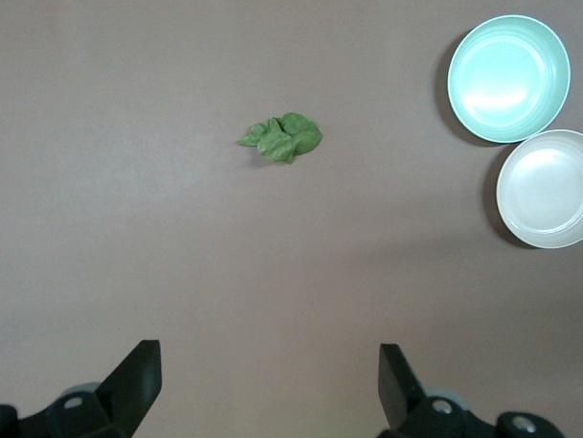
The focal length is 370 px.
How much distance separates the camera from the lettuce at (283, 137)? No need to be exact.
59 centimeters
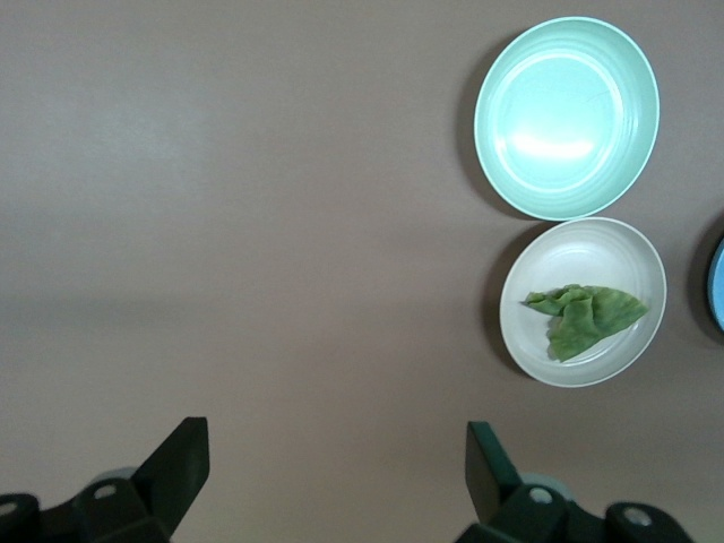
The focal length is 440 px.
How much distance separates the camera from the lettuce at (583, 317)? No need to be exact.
49 centimeters
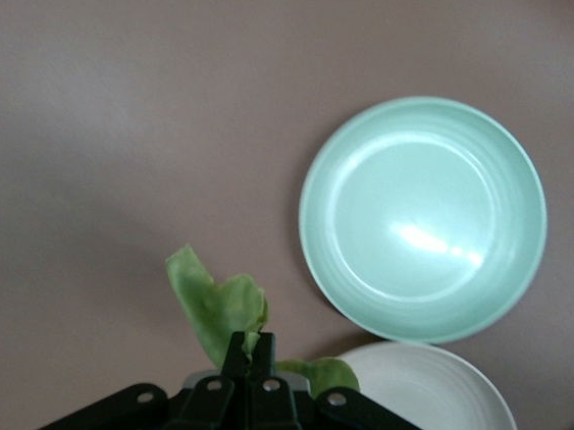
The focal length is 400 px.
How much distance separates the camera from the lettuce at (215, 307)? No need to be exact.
17 centimeters
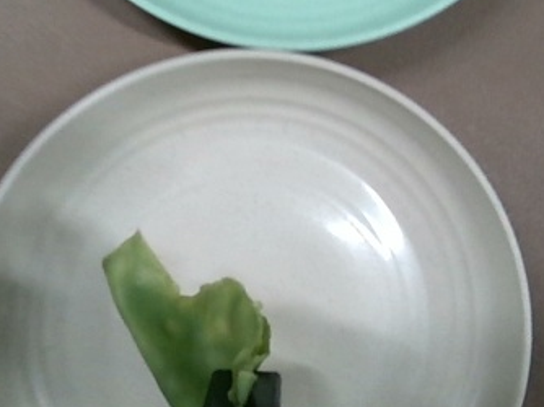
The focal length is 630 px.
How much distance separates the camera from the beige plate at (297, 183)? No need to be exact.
23 centimeters
